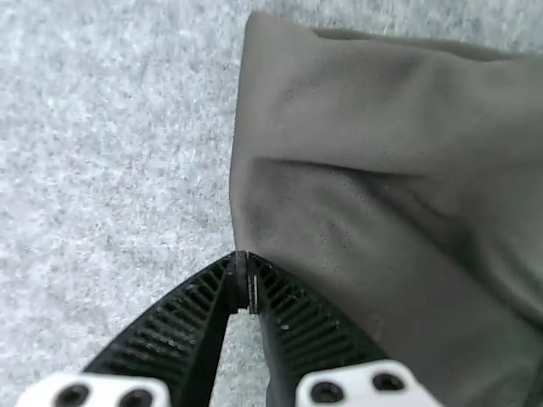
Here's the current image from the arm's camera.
Operator: Estimate the extra distance from the camera to the spot at pixel (196, 112) compared with the spot at pixel (148, 369). Report lengths in mm. A rough figure will do.
Robot: 52 millimeters
Operator: Determine whether the dark shirt at (365, 170) is located at a distance greater than 90 millimeters from the camera.
Robot: Yes
Operator: The spot at pixel (114, 258) and the spot at pixel (253, 66): which one is nearer to the camera?
Robot: The spot at pixel (253, 66)
Operator: Is the spot at pixel (238, 239) less than 100 millimeters away from where the picture was taken?
Robot: No
Operator: The spot at pixel (389, 153) is how far from the camera, in mm? A rough figure will do.
Robot: 128 millimeters
Operator: How far is the spot at pixel (196, 112) to the dark shirt at (365, 170), in mm? A rough figure will do.
Robot: 61 millimeters
Operator: What's the distance to the spot at pixel (168, 125) from the camera position, in mm? A rough figure will do.
Robot: 133 millimeters
Operator: how far apart the spot at pixel (389, 153) and the spot at pixel (148, 369)
Report lengths in mm. A rough figure will do.
Robot: 95 millimeters
